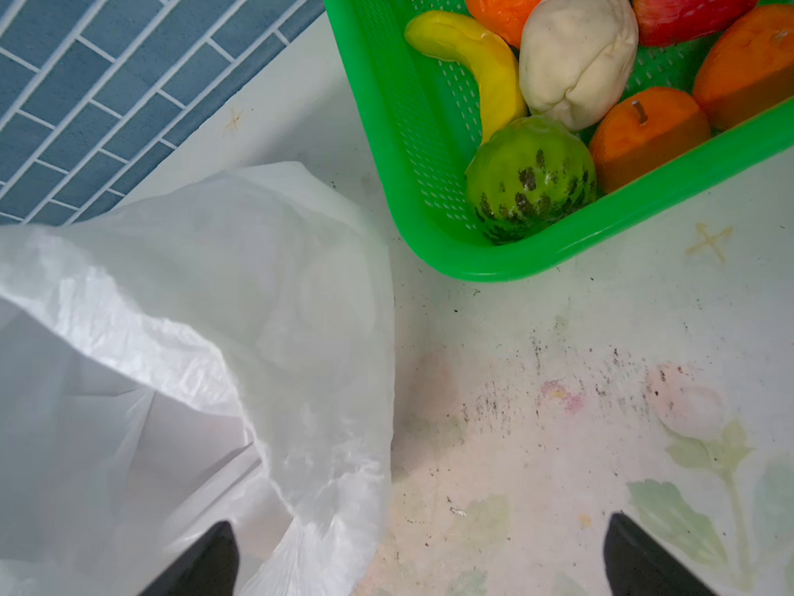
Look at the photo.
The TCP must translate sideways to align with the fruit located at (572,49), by 9.4 cm right.
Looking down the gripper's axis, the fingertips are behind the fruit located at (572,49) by 20.1 cm.
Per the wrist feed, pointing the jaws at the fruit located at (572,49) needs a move up.
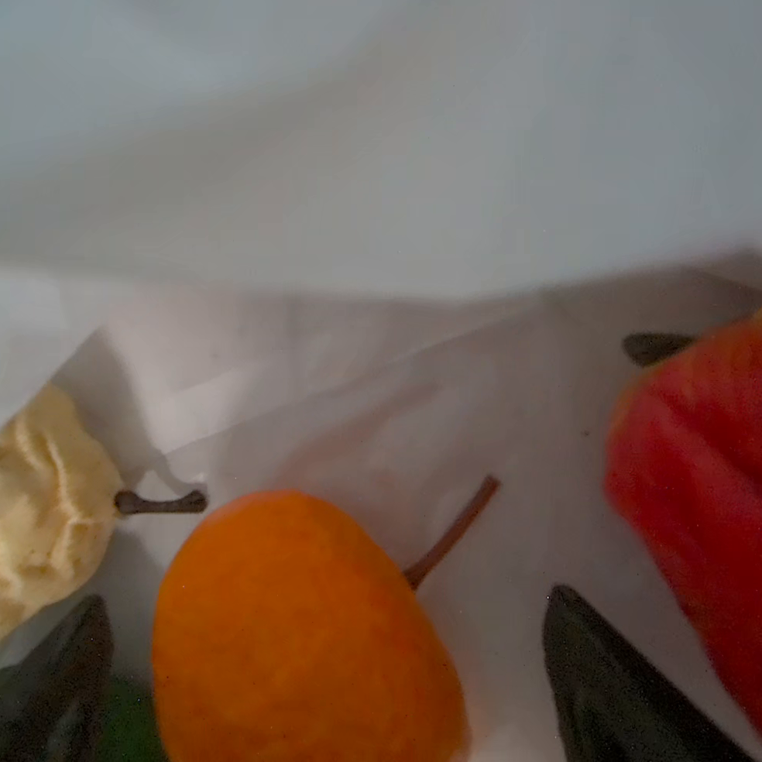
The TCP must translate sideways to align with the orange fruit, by 0.1 cm left.
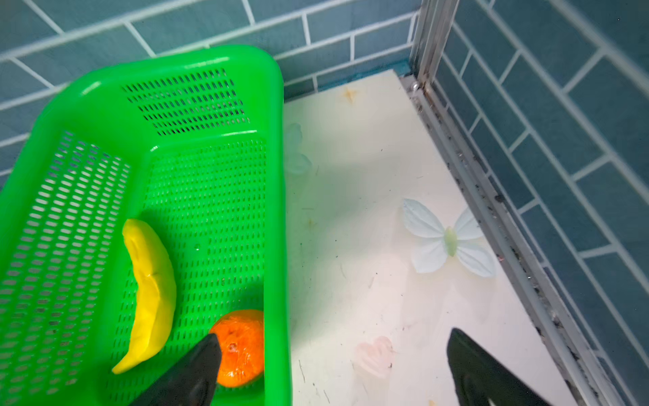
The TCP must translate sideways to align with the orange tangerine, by 7.2 cm left.
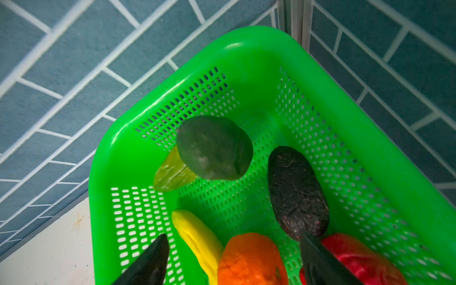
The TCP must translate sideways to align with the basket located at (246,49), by 1.8 cm right.
